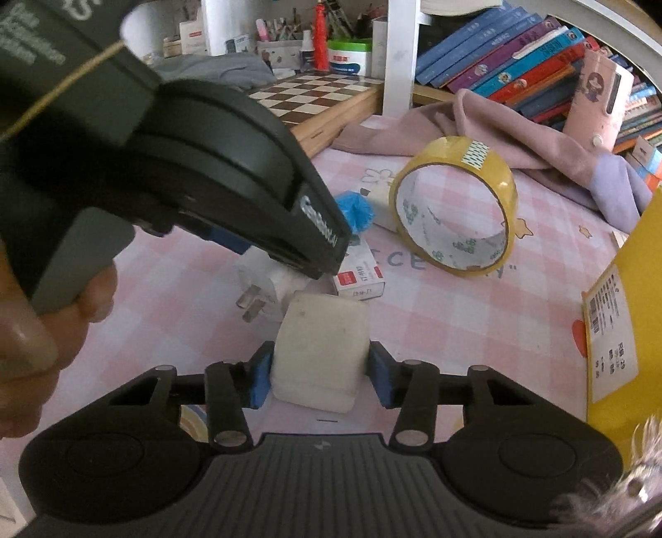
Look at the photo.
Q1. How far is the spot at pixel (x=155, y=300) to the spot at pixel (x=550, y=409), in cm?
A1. 22.4 cm

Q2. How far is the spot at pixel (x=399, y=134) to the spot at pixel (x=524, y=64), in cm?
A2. 27.1 cm

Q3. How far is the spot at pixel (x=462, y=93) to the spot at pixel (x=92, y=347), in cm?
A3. 46.1 cm

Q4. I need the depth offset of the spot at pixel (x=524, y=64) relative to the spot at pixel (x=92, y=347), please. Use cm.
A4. 14.3 cm

